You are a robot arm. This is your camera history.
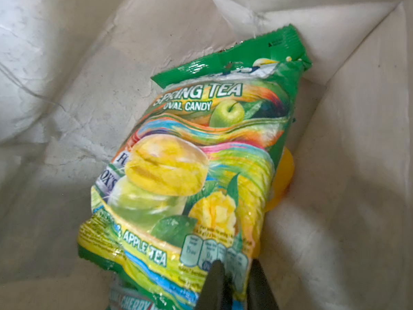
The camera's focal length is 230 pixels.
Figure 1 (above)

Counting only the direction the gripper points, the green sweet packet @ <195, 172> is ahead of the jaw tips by 2.9 cm.
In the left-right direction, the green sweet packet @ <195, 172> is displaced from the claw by 1.8 cm to the left.
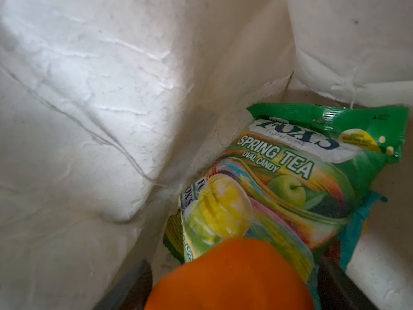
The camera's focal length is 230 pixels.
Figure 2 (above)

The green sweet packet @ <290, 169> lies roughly 6.6 cm from the fingertips.
